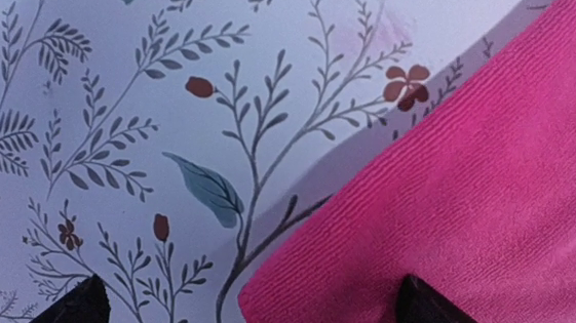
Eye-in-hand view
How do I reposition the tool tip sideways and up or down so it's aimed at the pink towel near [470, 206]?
Approximately 61 mm to the right and 30 mm up.
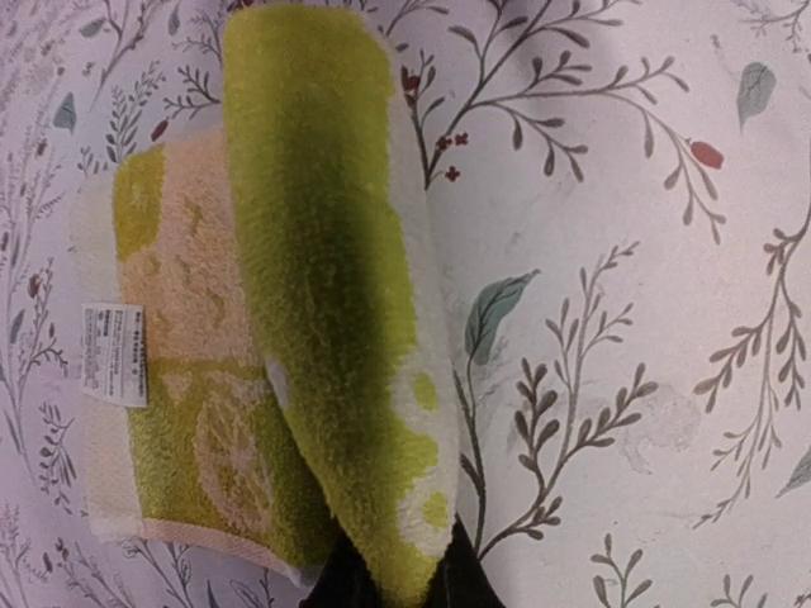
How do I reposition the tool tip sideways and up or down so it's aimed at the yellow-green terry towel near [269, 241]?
Approximately 23 mm to the left and 66 mm up.
